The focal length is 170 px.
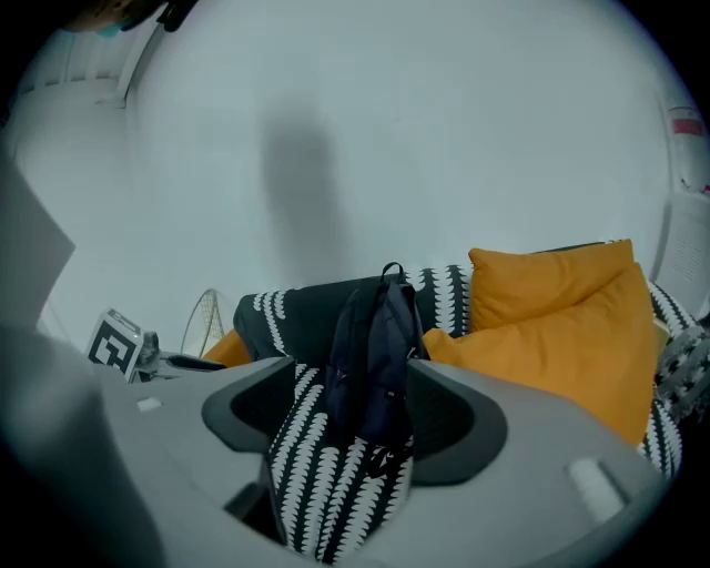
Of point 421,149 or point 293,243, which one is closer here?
point 421,149

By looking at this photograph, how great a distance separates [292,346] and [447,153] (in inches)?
31.76

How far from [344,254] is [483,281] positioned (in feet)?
1.267

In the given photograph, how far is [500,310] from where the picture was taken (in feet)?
0.796

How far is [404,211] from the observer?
1.363 feet

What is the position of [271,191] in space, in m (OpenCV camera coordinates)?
(-0.274, -0.298, 0.484)

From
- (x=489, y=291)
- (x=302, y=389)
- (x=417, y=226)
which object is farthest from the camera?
(x=302, y=389)

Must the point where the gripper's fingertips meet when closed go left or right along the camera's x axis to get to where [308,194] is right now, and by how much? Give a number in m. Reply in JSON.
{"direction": "left", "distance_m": 0.129}

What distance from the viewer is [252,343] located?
2.076 feet

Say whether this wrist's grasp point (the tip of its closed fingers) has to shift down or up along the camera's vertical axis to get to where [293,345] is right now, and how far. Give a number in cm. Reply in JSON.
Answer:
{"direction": "down", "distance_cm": 20.6}

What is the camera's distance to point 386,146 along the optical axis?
0.347 meters

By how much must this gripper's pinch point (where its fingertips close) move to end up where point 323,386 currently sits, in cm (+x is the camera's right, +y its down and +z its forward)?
(-10.6, 33.5, 44.7)

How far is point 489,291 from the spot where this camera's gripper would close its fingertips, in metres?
0.298

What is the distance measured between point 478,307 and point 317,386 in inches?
22.79

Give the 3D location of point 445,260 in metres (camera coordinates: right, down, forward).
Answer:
(0.256, -0.059, 0.437)

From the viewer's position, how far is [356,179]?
409 mm

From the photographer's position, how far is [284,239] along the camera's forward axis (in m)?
0.559

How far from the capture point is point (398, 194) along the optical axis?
0.399 m

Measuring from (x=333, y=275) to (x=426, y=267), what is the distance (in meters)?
0.304

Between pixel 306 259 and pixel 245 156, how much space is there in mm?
429

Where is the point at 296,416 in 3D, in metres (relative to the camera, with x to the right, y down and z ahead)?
(-0.187, 0.442, 0.445)

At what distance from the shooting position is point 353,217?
0.465 metres

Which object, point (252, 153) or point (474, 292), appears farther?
point (252, 153)

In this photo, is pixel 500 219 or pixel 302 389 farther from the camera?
pixel 302 389

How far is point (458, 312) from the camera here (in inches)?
15.26

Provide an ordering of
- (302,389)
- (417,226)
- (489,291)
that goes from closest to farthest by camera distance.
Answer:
(489,291), (417,226), (302,389)

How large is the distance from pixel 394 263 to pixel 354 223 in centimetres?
16.3
